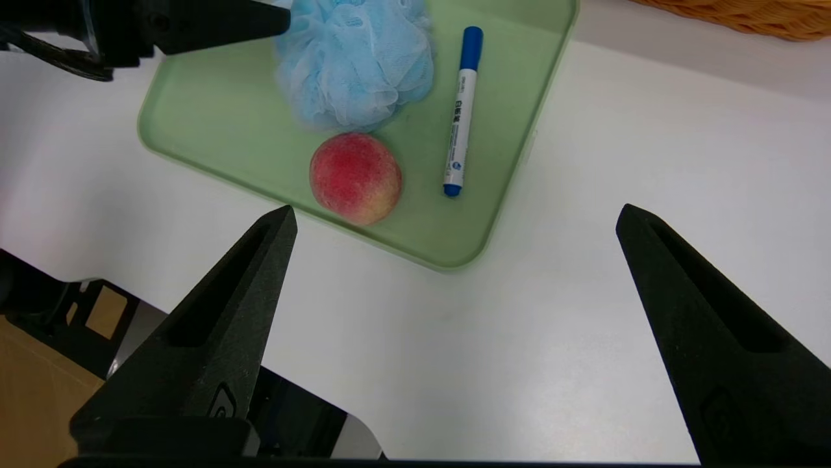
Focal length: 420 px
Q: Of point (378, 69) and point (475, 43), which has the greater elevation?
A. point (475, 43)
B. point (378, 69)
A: B.
